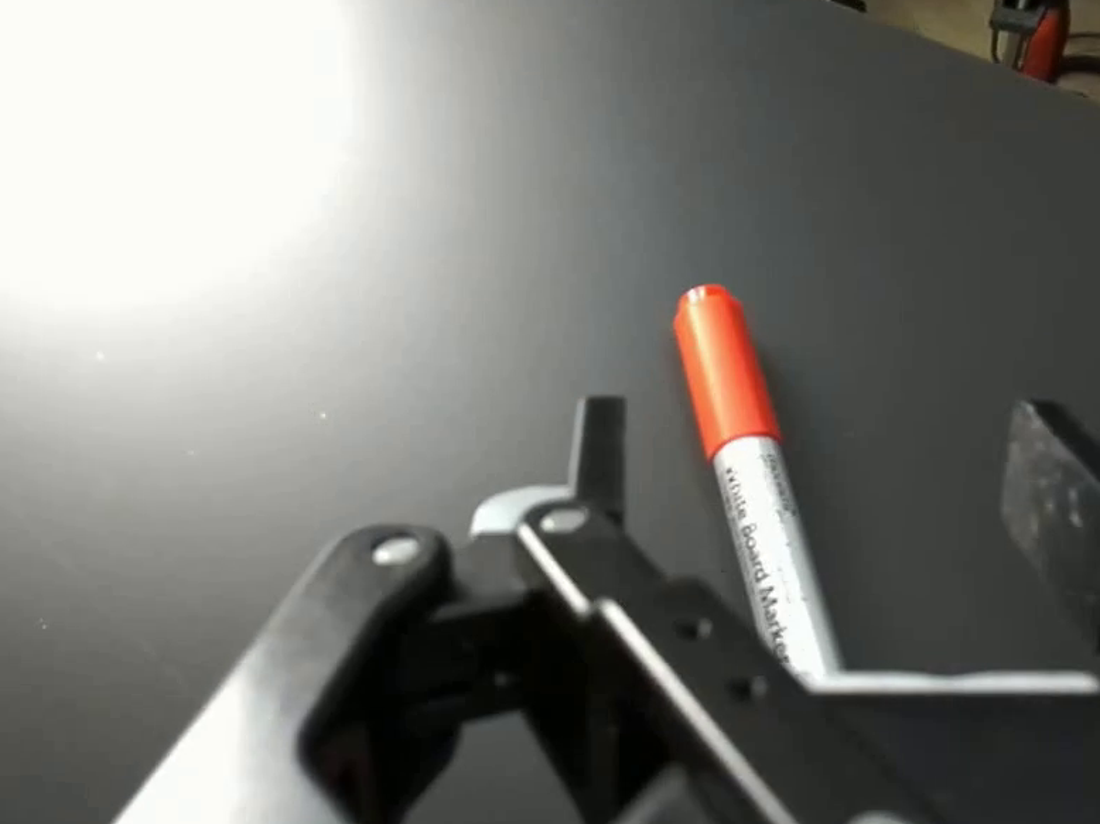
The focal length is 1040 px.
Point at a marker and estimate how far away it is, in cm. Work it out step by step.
Position in the image: (740, 431)
Edge pixels: (722, 494), (787, 474)
Size in the image = √((787 - 722)² + (494 - 474)²) = 68 px
Actual size ≈ 1.6 cm
Depth = focal length · actual size / size in the image = 1040 · 1.6 / 68 = 24.5 cm
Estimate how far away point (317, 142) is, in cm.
34.5
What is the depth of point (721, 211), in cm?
31.8
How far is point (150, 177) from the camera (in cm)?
33.9
